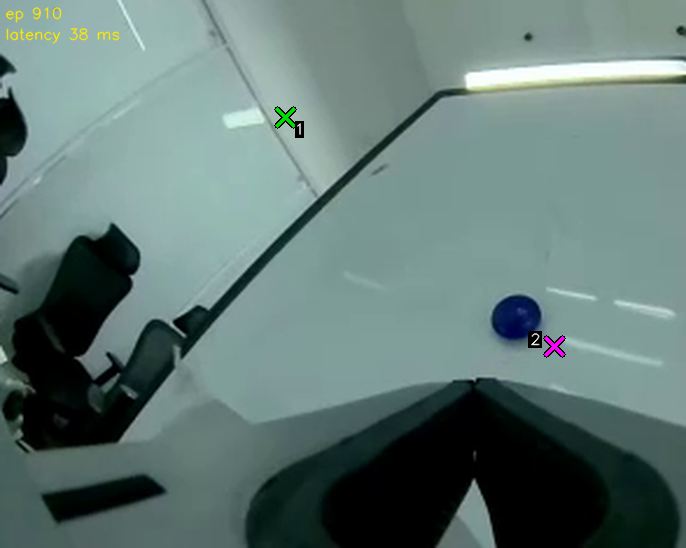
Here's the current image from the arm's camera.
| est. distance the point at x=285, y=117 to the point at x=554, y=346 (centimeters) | 280 |
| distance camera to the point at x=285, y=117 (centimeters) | 263 |
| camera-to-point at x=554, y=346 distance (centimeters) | 17 |
